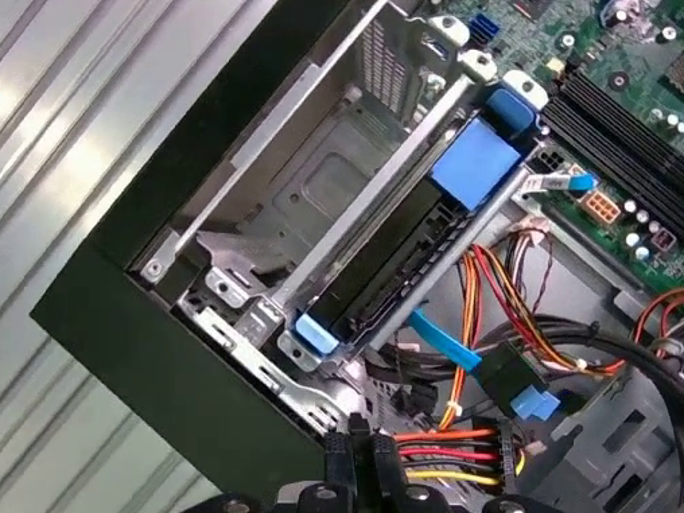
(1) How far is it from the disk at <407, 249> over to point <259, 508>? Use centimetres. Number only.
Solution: 11.3
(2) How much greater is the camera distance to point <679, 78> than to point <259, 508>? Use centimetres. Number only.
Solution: 21.4
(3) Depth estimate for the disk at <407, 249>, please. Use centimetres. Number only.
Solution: 19.5
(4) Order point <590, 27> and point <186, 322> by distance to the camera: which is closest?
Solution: point <186, 322>
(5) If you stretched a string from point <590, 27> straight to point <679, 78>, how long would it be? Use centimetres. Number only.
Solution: 6.0
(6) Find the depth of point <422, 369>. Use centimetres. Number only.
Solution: 27.8
